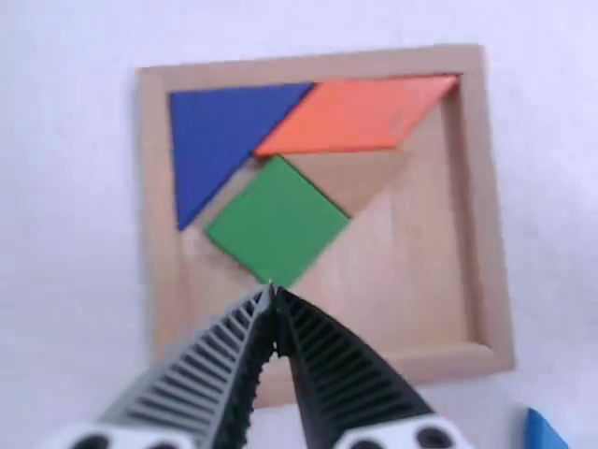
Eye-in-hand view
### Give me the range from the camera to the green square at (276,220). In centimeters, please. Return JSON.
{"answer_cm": 14}

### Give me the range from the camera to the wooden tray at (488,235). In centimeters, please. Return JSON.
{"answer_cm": 14}

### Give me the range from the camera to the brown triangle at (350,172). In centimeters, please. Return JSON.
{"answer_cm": 14}

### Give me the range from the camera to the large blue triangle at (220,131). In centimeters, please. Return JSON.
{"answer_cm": 14}

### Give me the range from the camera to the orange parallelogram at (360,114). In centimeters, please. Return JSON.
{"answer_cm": 14}

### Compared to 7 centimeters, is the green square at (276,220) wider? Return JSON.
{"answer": false}

